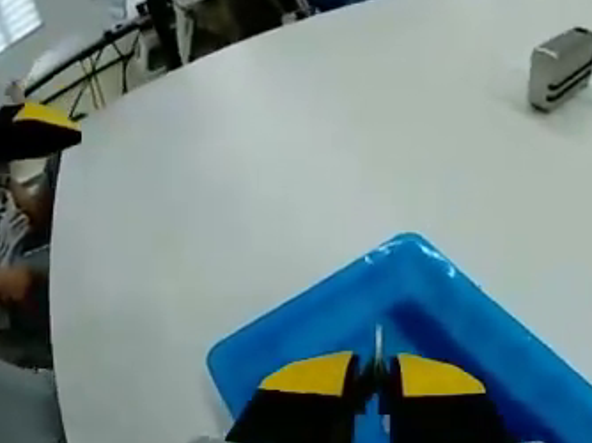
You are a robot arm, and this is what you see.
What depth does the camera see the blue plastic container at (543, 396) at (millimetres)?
About 126 mm.
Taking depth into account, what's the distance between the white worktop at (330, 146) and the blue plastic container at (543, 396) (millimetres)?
About 274 mm.
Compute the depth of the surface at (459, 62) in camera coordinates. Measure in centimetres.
About 40.9 cm.
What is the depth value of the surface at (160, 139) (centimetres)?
About 43.7 cm.
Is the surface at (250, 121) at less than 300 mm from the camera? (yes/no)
No.
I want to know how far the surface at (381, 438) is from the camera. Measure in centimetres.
About 16.2 cm.
